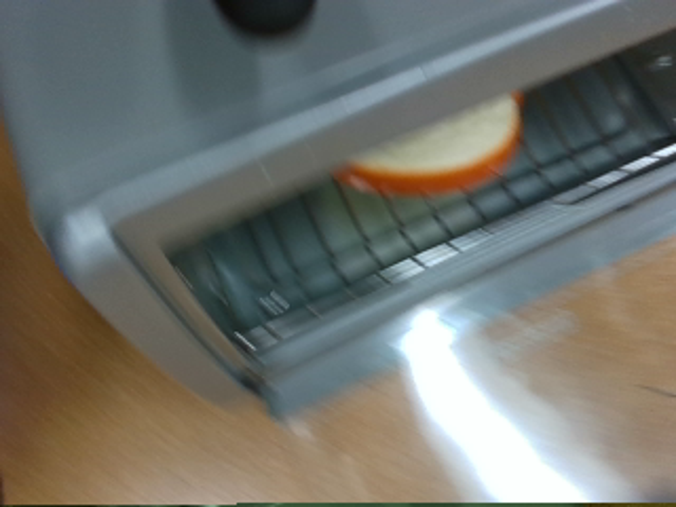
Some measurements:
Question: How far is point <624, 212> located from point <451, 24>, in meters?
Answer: approx. 0.215 meters

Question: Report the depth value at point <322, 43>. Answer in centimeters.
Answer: approx. 20.0 centimeters

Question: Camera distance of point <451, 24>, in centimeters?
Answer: approx. 20.3 centimeters

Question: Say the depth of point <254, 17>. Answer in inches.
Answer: approx. 5.2 inches

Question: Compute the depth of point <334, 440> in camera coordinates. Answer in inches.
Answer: approx. 15.8 inches

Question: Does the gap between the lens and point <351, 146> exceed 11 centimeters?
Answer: yes

